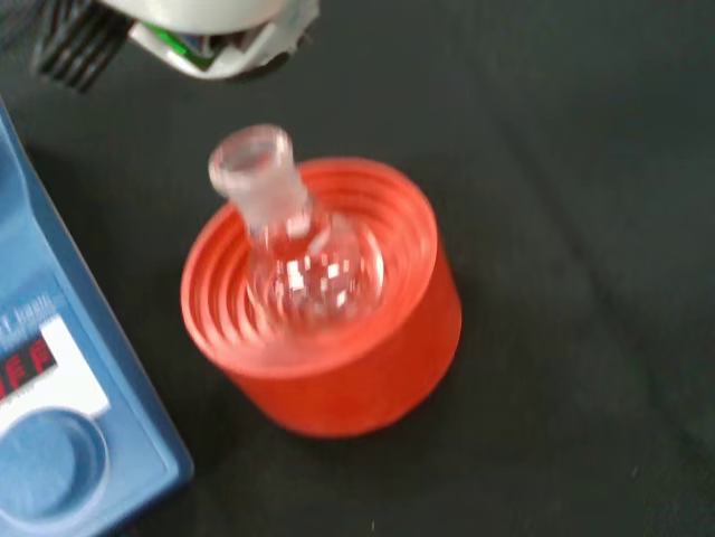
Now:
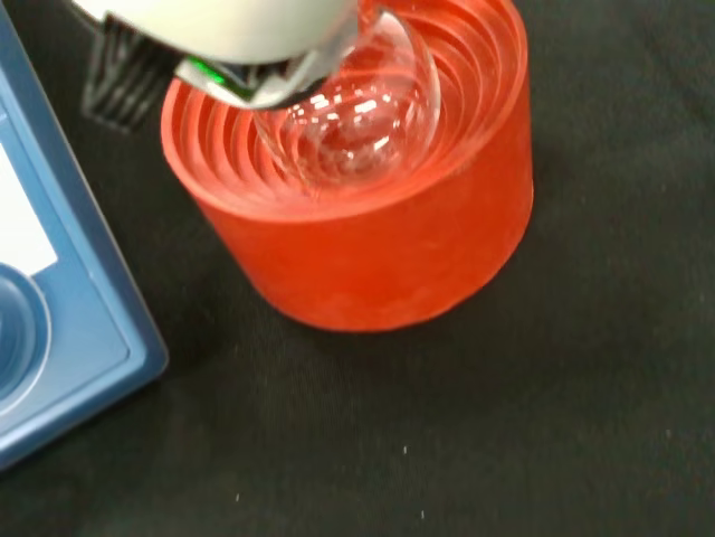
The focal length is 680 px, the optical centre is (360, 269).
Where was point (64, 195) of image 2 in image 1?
[112, 351]
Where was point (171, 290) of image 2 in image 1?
[191, 406]
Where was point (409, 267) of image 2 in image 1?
[366, 394]
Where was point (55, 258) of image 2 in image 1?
[108, 404]
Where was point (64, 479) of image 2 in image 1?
out of view
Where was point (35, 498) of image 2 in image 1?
out of view
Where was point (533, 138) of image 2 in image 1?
[461, 272]
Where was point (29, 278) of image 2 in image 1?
[92, 421]
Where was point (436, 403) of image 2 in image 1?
[393, 490]
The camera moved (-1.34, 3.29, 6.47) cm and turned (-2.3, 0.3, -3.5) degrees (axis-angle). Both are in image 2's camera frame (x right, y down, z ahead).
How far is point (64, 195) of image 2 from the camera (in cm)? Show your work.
Match in image 1: (112, 351)
Lens distortion: small
Without the rotation = (112, 351) rotated by (2.3, -0.3, 3.5) degrees = (105, 308)
Disparity in y = 308 − 195 = 113 px
Pixels from centre = 308 − 269 = 39 px
Depth = (focal length × move down − pixels from centre × move ahead) ÷ disparity = (680 × 3.29 − 39 × 6.47) ÷ 113 = (2237.2 − 252.33) ÷ 113 = 1984.87 ÷ 113 = 17.6 cm
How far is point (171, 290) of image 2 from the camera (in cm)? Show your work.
Match in image 1: (191, 406)
Lens distortion: small
Without the rotation = (191, 406) rotated by (2.3, -0.3, 3.5) degrees = (181, 367)
Disparity in y = 367 − 290 = 77 px
Pixels from centre = 367 − 269 = 98 px
Depth = (focal length × move down − pixels from centre × move ahead) ÷ disparity = (680 × 3.29 − 98 × 6.47) ÷ 77 = (2237.2 − 634.06) ÷ 77 = 1603.14 ÷ 77 = 20.8 cm
